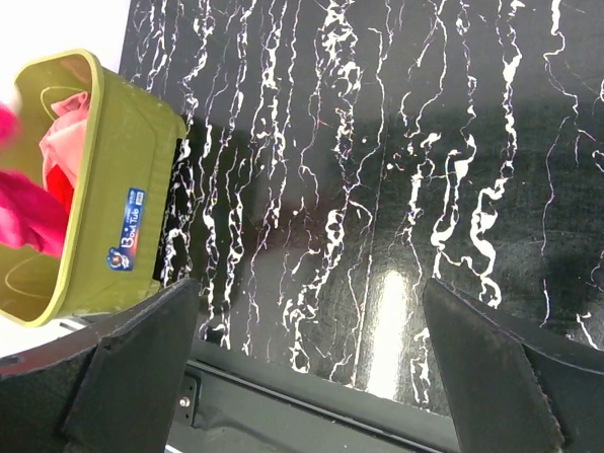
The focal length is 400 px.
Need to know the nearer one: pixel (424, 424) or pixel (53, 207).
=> pixel (424, 424)
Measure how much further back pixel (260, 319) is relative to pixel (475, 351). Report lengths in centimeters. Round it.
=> 42
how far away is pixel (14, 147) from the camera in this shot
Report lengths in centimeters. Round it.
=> 66
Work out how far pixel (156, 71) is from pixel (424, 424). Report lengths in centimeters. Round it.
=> 71
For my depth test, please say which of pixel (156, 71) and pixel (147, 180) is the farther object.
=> pixel (156, 71)
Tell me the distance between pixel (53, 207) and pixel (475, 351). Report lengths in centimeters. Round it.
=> 59
